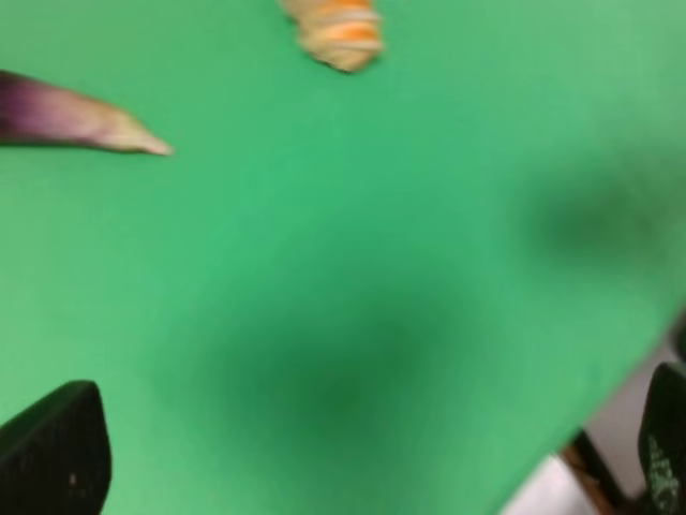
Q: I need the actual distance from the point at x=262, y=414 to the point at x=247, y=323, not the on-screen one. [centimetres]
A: about 5.6 centimetres
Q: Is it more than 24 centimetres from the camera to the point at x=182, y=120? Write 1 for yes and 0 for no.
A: 1
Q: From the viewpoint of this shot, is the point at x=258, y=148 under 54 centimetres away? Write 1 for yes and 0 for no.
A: 1
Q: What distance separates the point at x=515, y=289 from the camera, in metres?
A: about 0.511 metres
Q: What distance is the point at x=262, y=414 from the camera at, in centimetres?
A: about 39.7 centimetres
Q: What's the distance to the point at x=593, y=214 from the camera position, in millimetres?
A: about 557 millimetres
